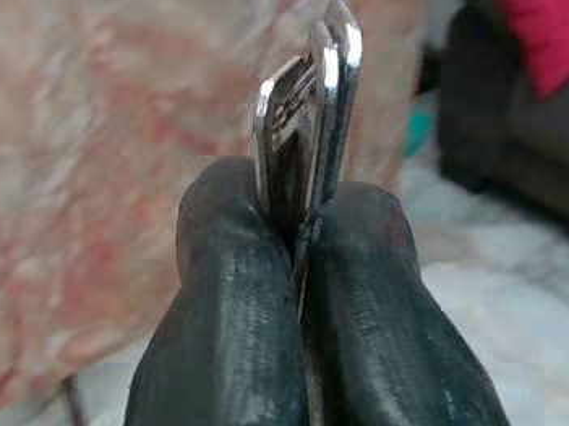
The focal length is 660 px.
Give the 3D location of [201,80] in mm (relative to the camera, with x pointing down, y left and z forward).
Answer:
(-166, 104, 797)

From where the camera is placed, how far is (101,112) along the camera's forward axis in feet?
2.349

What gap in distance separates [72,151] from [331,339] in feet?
2.268

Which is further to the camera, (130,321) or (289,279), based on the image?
(130,321)

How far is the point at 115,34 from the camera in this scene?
2.272 feet

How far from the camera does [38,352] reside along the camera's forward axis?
78.0 cm

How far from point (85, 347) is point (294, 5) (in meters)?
0.526

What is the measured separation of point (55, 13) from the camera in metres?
0.636

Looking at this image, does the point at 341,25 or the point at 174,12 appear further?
the point at 174,12

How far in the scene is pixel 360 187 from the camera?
0.089 metres

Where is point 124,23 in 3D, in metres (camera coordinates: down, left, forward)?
(-0.209, 0.177, 0.694)

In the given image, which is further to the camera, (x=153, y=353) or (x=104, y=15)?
(x=104, y=15)

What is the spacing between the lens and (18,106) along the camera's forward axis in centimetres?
64.7

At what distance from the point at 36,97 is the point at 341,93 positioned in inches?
25.72

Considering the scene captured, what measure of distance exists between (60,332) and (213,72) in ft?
1.236

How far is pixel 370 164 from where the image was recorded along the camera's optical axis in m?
1.103

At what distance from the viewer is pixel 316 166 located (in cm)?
7.6

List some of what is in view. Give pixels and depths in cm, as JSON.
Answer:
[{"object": "metal key", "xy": [307, 127], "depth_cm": 7.5}]
